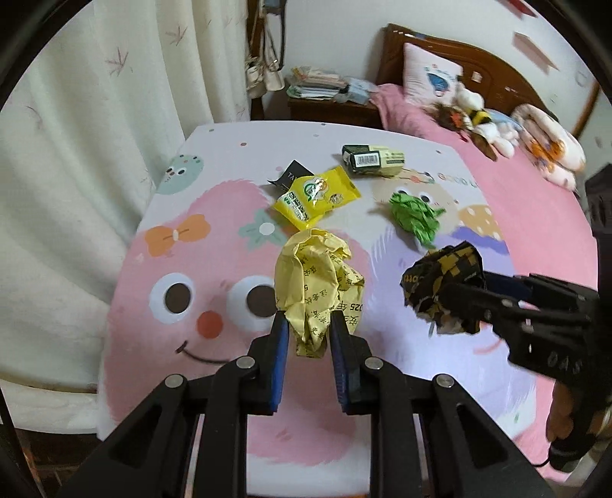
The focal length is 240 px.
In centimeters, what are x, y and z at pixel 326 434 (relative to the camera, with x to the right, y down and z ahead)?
(2.2, 18.0, 19.3)

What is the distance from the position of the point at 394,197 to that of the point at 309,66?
3.887ft

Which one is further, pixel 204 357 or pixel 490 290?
pixel 204 357

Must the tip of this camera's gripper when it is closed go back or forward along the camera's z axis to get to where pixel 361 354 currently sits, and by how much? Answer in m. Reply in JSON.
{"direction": "back", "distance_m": 0.046}

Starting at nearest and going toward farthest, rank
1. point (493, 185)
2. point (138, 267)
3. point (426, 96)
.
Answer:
point (138, 267), point (493, 185), point (426, 96)

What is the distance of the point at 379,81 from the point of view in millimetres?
1015

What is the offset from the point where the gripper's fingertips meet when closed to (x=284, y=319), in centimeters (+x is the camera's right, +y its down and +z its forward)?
(-1.0, -0.6, -2.1)

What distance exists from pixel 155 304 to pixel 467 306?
1.046 ft

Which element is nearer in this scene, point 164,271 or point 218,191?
point 164,271

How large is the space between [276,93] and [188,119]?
910mm

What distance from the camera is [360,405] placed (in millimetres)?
64

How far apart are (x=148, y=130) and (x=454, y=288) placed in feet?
1.55

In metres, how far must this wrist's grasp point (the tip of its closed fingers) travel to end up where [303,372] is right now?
0.13

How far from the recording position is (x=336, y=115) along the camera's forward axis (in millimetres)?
955

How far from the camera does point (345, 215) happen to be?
33.3 centimetres

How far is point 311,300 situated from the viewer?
11.5cm

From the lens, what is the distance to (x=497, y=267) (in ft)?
0.99

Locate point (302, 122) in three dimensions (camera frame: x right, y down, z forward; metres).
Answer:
(-0.005, -0.305, 0.466)

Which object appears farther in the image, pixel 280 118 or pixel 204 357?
pixel 280 118

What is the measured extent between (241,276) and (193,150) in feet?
1.03

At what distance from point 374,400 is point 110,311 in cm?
34.3

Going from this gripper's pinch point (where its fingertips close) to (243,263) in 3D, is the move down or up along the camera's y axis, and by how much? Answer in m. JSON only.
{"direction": "up", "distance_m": 0.029}

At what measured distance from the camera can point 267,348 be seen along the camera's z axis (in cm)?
8.9

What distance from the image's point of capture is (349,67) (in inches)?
39.43

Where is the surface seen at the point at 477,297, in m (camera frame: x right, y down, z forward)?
(0.100, 0.022, 0.109)

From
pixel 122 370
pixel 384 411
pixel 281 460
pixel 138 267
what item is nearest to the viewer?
pixel 384 411

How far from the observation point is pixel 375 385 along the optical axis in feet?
0.22
